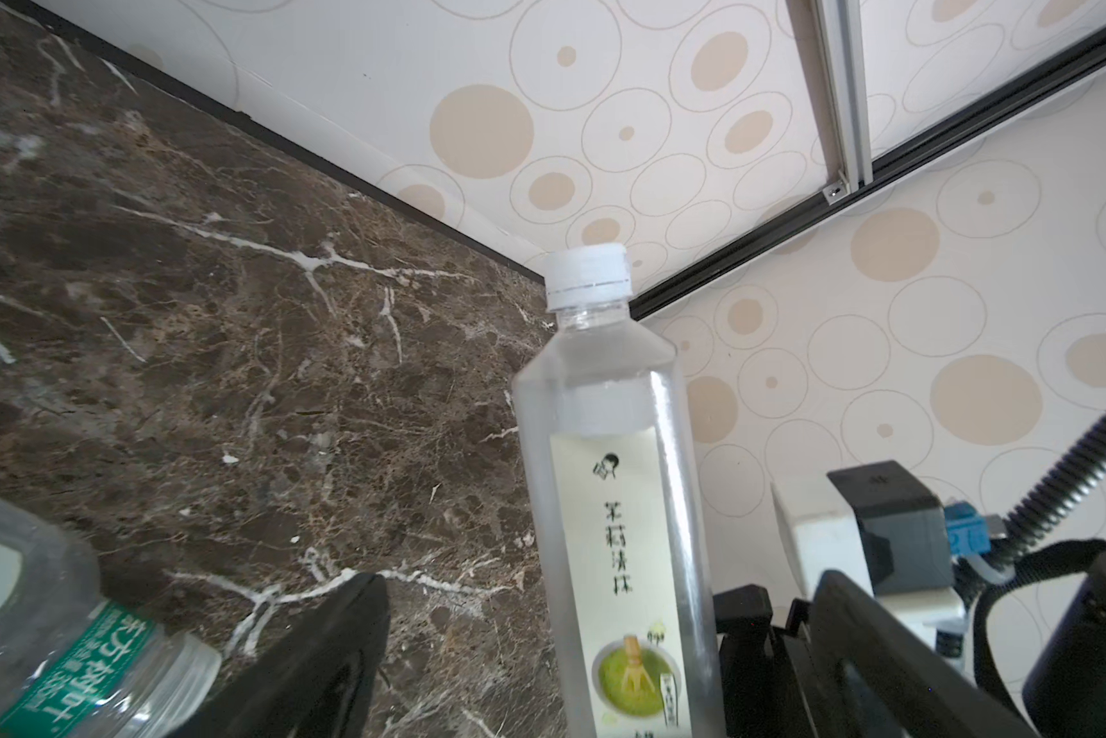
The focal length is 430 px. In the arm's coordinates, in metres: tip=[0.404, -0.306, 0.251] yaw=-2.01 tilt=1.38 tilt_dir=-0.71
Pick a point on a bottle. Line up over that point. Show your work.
Bottle: at (603, 618)
Where the gripper would land: (161, 711)
Gap right in the picture ≈ 0.018 m
Gap up in the picture ≈ 0.002 m
Picture right, in the arm's axes = (cos(yaw), sin(yaw)) = (cos(-2.01), sin(-2.01)) = (-0.425, -0.905)
Picture up, in the arm's axes = (-sin(yaw), cos(yaw)) = (0.905, -0.425)
Move = gap right × picture right + gap up × picture up = 0.018 × (-0.425, -0.905) + 0.002 × (0.905, -0.425) = (-0.006, -0.017) m
New position = tip + move = (0.404, -0.306) + (-0.006, -0.017) = (0.398, -0.323) m
Length of the move = √((-0.006)² + (-0.017)²) = 0.018 m
Already lined up (within 0.02 m)? 0.018 < 0.02, so yes
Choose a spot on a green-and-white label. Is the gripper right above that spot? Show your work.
Green-and-white label: at (111, 635)
Where the gripper would land: (161, 711)
Gap right in the picture ≈ -0.039 m
Gap up in the picture ≈ 0.014 m
Picture right, in the arm's axes = (cos(yaw), sin(yaw)) = (cos(-2.01), sin(-2.01)) = (-0.425, -0.905)
Picture up, in the arm's axes = (-sin(yaw), cos(yaw)) = (0.905, -0.425)
Move = gap right × picture right + gap up × picture up = -0.039 × (-0.425, -0.905) + 0.014 × (0.905, -0.425) = (0.029, 0.029) m
New position = tip + move = (0.404, -0.306) + (0.029, 0.029) = (0.433, -0.277) m
Length of the move = √(0.029² + 0.029²) = 0.041 m
Lined up (within 0.02 m)? 0.041 ≥ 0.02, so no
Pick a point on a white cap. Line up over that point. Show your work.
White cap: at (573, 266)
Where the gripper would land: (161, 711)
Gap right in the picture ≈ -0.031 m (measured parallel to the ground, though from here the point appears right of the landing spot)
Gap up in the picture ≈ 0.068 m
Picture right, in the arm's axes = (cos(yaw), sin(yaw)) = (cos(-2.01), sin(-2.01)) = (-0.425, -0.905)
Picture up, in the arm's axes = (-sin(yaw), cos(yaw)) = (0.905, -0.425)
Move = gap right × picture right + gap up × picture up = -0.031 × (-0.425, -0.905) + 0.068 × (0.905, -0.425) = (0.075, -0.001) m
New position = tip + move = (0.404, -0.306) + (0.075, -0.001) = (0.479, -0.307) m
Length of the move = √(0.075² + (-0.001)²) = 0.075 m
Already lined up (within 0.02 m)? 0.075 ≥ 0.02, so no
